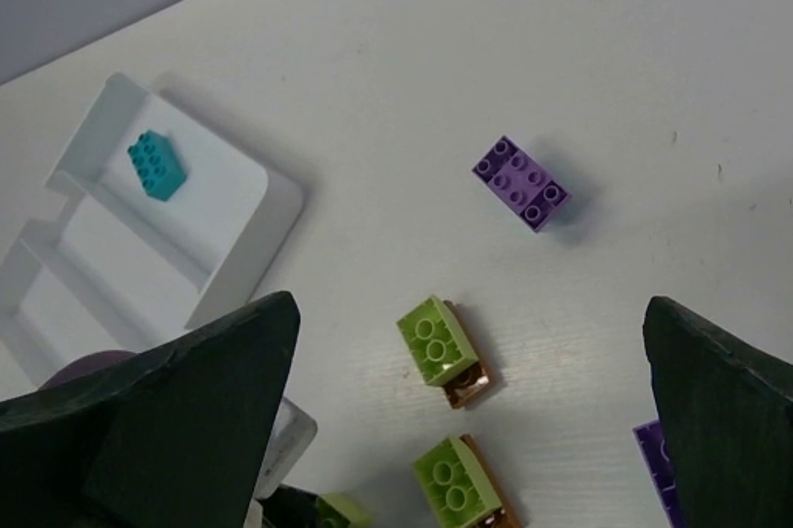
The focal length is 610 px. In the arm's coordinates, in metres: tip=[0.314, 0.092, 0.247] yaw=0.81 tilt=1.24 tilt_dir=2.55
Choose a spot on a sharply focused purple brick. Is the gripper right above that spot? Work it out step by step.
Sharply focused purple brick: pixel (524, 185)
Where the gripper would land: (658, 386)
Offset right in the image ≈ -0.062 m
Offset up in the image ≈ 0.119 m
Image right, in the arm's axes = (cos(yaw), sin(yaw)) = (cos(0.81), sin(0.81)) = (0.689, 0.724)
Image up, in the arm's axes = (-sin(yaw), cos(yaw)) = (-0.724, 0.689)
Move = offset right × image right + offset up × image up = -0.062 × (0.689, 0.724) + 0.119 × (-0.724, 0.689) = (-0.129, 0.037) m
Target = tip + move = (0.314, 0.092) + (-0.129, 0.037) = (0.185, 0.129) m
Length of the move = √((-0.129)² + 0.037²) = 0.134 m
Lined up (within 0.02 m)? 0.134 ≥ 0.02, so no
